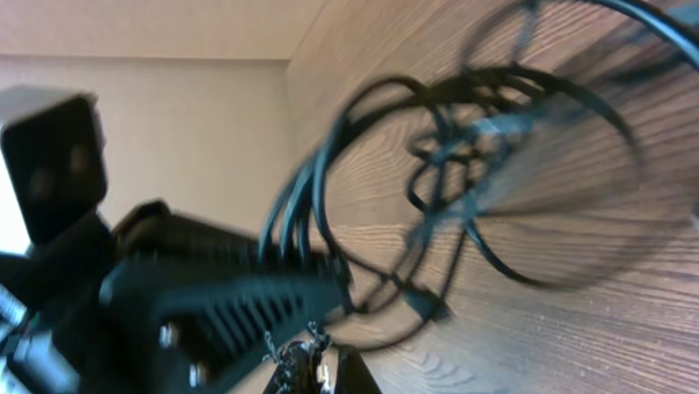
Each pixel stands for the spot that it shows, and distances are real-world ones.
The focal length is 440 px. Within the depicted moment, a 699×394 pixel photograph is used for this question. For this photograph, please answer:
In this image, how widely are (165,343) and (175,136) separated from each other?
2.821ft

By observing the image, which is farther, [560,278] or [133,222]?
[560,278]

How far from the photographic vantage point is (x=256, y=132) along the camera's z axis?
1.00 metres

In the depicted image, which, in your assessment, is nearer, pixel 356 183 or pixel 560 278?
pixel 560 278

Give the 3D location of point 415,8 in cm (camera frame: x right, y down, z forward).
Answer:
(7.1, -20.3, 47.9)

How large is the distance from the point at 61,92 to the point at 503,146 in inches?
12.86

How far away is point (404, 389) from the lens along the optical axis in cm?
62.3

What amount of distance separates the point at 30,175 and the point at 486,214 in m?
0.36

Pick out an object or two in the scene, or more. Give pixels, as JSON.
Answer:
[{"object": "cables", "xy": [498, 165]}]

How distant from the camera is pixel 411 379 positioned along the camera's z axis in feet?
1.95

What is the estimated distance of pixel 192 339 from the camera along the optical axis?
15.6 centimetres

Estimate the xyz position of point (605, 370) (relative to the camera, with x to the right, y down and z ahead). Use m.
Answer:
(0.178, 0.121, 0.309)

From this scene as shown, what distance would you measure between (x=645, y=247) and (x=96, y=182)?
29.9 cm

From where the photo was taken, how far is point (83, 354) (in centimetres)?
13.4

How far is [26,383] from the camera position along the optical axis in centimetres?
12.9

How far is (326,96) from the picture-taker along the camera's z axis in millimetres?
782

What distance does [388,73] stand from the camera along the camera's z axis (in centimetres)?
55.2
